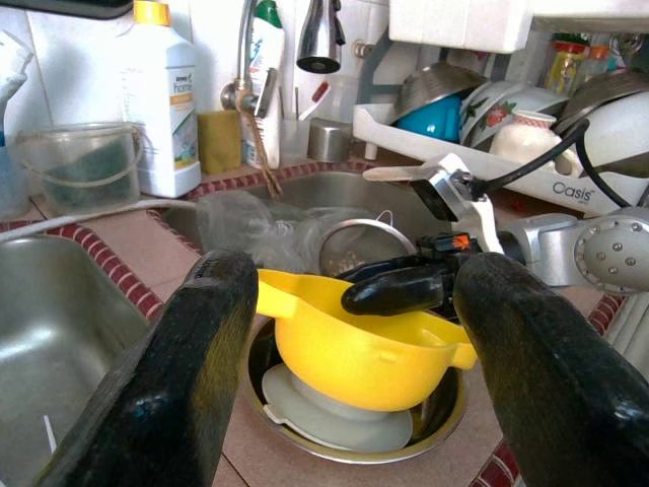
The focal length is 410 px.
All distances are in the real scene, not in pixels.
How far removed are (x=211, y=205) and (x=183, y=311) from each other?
19.31 inches

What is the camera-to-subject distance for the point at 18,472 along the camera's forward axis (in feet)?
1.205

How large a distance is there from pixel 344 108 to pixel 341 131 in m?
0.043

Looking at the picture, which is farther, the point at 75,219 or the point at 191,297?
the point at 75,219

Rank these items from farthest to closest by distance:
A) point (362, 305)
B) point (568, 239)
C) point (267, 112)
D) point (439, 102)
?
point (439, 102) → point (267, 112) → point (568, 239) → point (362, 305)

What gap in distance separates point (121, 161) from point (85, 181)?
0.144 feet

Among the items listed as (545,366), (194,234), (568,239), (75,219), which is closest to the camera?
(545,366)

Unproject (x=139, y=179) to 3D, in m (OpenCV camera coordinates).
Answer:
(-0.244, -0.080, 0.525)

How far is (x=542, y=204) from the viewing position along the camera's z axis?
61.0 centimetres

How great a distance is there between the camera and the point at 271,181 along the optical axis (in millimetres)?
667

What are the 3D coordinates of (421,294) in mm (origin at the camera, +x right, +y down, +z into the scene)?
(60, 35, 265)

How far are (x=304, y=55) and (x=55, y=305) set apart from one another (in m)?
0.403

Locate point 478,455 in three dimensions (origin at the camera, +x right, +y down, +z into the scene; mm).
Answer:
(89, 128, 242)

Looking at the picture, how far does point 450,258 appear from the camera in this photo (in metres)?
0.284

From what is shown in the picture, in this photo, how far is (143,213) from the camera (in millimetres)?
492

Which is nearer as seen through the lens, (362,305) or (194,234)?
(362,305)

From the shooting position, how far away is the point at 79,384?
0.448 meters

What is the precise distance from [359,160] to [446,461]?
2.028 ft

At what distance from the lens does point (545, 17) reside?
56.6 centimetres

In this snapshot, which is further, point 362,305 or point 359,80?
point 359,80

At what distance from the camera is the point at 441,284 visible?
10.55 inches

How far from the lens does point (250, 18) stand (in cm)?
58.5

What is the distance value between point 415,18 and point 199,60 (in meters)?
0.333
